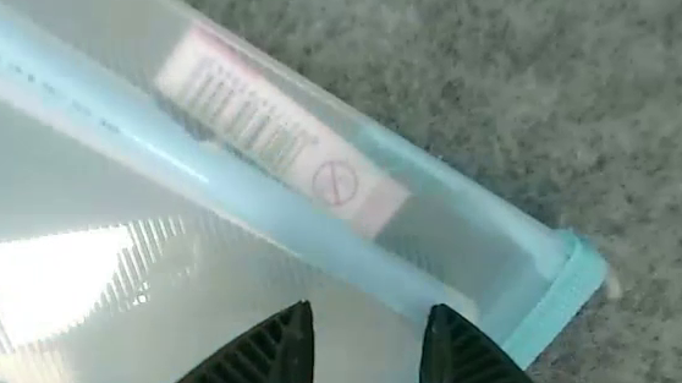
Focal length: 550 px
width of the white tag at 205,77 in scene ... 17mm
the white tag at 205,77 major axis length ... 60mm
the light blue pouch at 163,190 / the white tag at 205,77 distance ... 27mm
